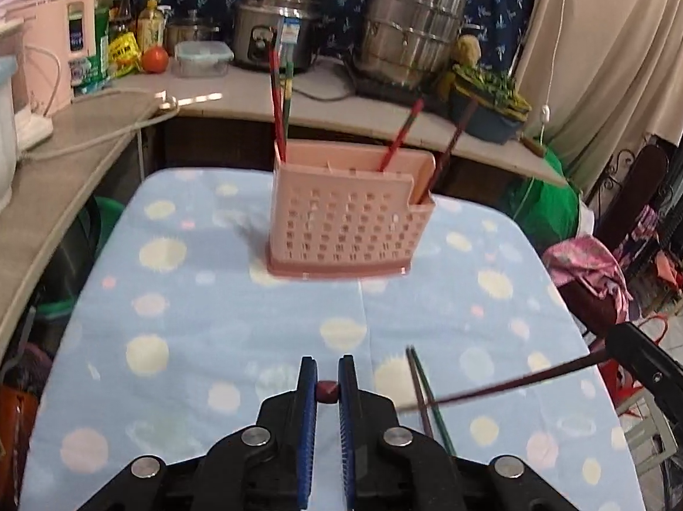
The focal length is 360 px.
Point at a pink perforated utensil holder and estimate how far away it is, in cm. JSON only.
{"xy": [343, 219], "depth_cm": 37.5}
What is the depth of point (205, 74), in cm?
76.9
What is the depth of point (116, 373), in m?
0.291
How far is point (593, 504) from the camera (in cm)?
25.8
